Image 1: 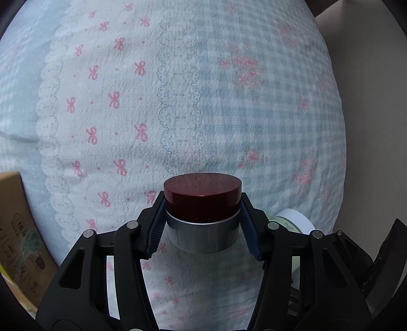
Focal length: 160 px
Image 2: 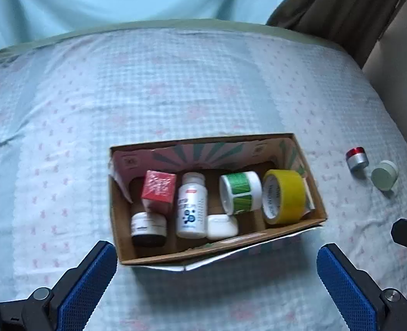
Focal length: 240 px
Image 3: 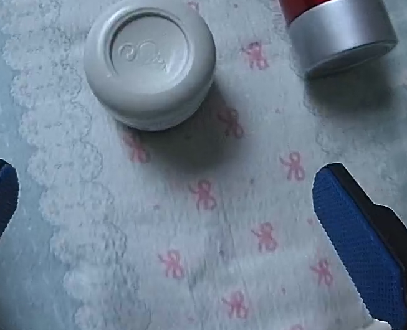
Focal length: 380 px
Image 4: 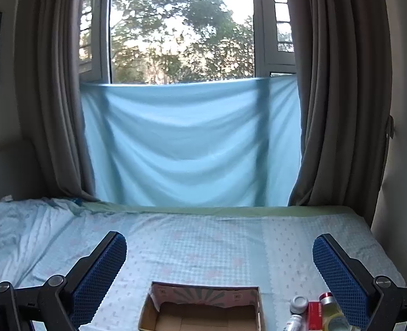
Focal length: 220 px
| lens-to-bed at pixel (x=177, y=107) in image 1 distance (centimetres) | 13.4 |
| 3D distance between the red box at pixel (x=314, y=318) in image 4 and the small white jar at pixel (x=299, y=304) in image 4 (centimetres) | 6.8 |
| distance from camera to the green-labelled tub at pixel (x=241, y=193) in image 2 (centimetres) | 37.1 |
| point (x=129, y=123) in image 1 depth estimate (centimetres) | 12.3 |
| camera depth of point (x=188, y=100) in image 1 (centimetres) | 13.5 |
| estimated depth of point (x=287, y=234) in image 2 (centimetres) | 32.2 |
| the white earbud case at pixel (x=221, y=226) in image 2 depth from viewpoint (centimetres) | 38.7 |
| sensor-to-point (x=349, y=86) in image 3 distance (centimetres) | 19.8 |
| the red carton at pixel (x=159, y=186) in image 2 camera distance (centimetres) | 31.4 |
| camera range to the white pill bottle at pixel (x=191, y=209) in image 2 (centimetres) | 36.6 |
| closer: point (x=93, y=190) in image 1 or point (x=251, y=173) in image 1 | point (x=93, y=190) in image 1 |
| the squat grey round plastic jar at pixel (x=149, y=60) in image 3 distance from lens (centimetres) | 14.5 |
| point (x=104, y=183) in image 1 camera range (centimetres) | 12.2 |
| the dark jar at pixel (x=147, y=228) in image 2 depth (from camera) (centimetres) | 33.3 |
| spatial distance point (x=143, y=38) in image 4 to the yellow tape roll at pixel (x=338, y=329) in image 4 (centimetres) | 156.1 |
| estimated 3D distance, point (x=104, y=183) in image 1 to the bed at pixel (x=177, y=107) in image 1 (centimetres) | 9.8 |
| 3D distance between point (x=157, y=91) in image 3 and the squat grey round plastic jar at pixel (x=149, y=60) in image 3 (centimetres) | 1.3 |
